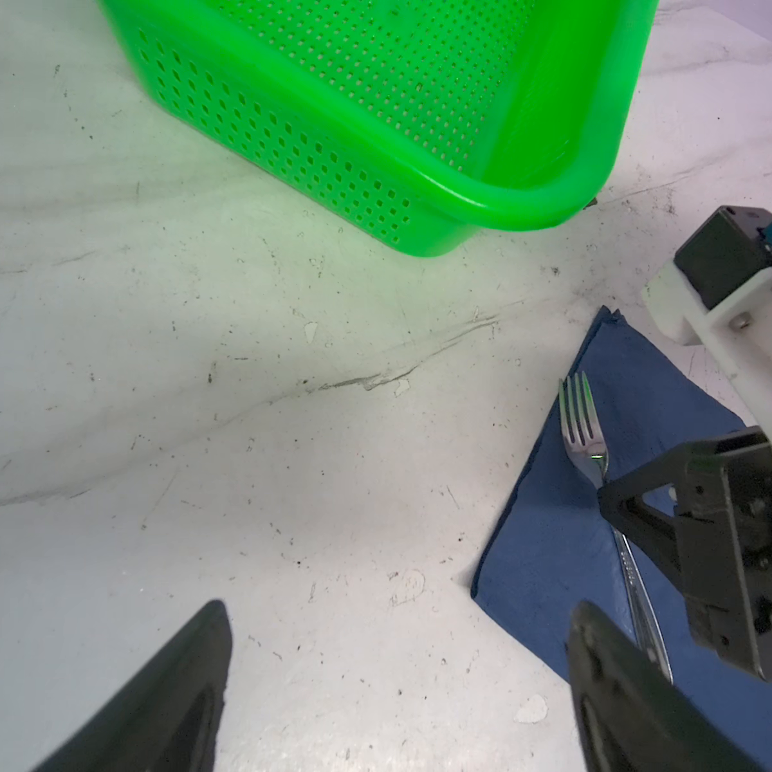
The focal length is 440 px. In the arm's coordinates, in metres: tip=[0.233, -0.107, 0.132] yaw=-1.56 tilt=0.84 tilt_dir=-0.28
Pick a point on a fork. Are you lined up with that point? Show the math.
Fork: at (580, 422)
Going straight down, the gripper lands at: (323, 584)
Error right in the picture ≈ 0.150 m
Error up in the picture ≈ 0.079 m
Picture right, in the arm's axes = (cos(yaw), sin(yaw)) = (cos(-1.56), sin(-1.56)) = (0.011, -1.000)
Picture up, in the arm's axes = (-sin(yaw), cos(yaw)) = (1.000, 0.011)
Move = error right * picture right + error up * picture up = 0.150 * (0.011, -1.000) + 0.079 * (1.000, 0.011) = (0.081, -0.149) m
Goal = tip + move = (0.233, -0.107) + (0.081, -0.149) = (0.314, -0.256) m
Distance to move = sqrt(0.081^2 + (-0.149)^2) = 0.170 m
Lined up (within 0.02 m)? 0.170 >= 0.02, so no
